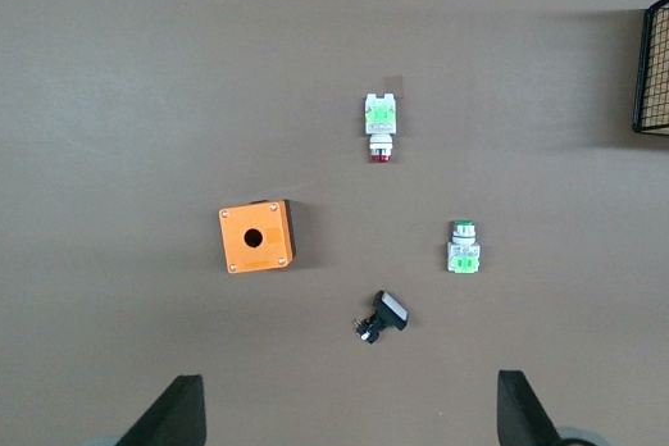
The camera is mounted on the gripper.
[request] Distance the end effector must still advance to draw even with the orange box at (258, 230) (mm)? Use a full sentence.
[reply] The remaining forward travel before the fingers are even with the orange box at (258, 230) is 414 mm.
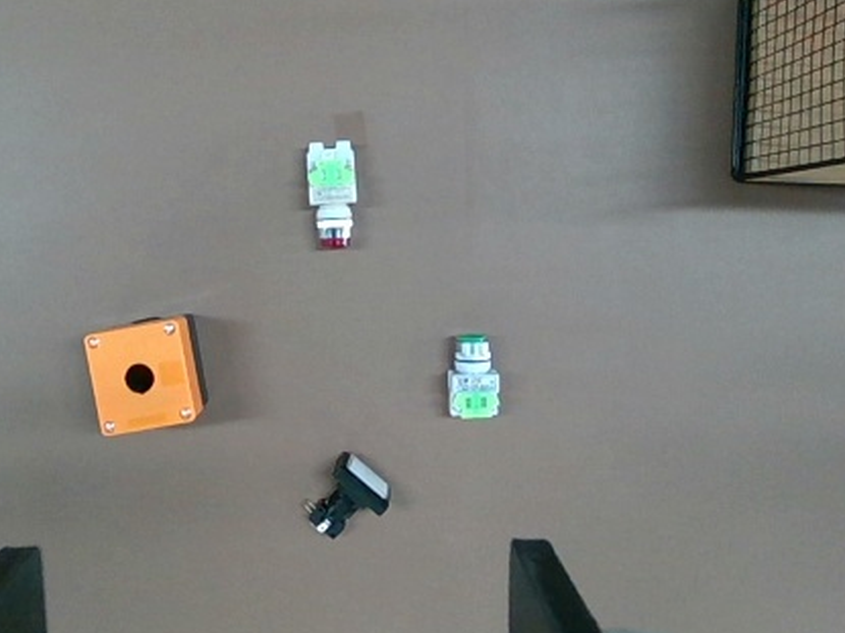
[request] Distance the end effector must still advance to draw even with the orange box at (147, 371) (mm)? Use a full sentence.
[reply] The remaining forward travel before the fingers are even with the orange box at (147, 371) is 418 mm.
